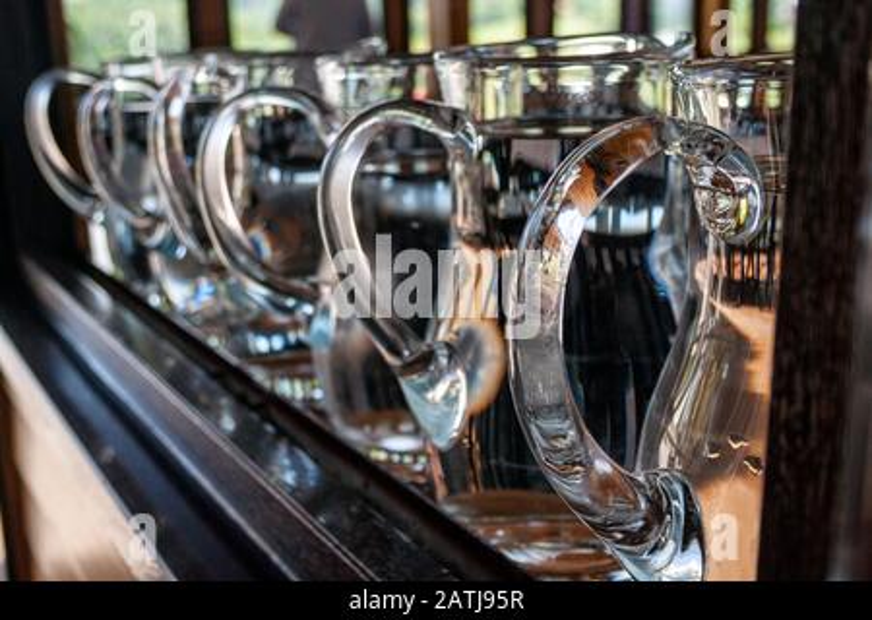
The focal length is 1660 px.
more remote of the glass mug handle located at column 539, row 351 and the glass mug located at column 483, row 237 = the glass mug
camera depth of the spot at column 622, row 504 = 38cm
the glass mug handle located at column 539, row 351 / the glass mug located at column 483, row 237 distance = 10cm
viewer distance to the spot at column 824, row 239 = 28cm
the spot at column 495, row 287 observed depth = 47cm
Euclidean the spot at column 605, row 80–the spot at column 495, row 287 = 7cm
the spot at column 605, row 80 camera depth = 45cm
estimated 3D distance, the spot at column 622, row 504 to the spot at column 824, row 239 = 12cm
